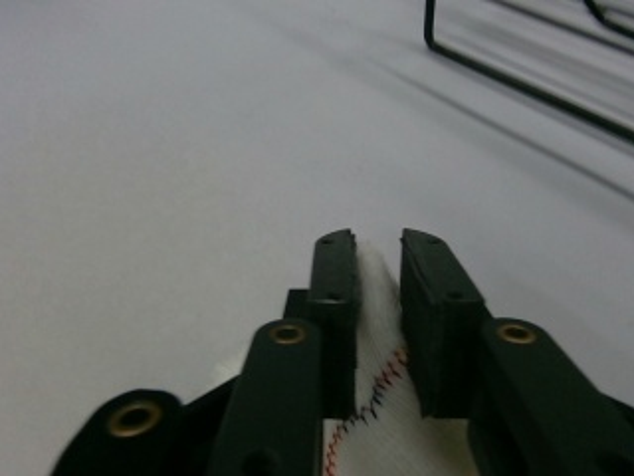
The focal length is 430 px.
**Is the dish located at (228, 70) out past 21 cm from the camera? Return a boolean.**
No dish in this image

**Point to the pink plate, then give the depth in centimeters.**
Not visible

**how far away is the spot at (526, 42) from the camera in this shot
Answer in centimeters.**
Approximately 19.7 cm

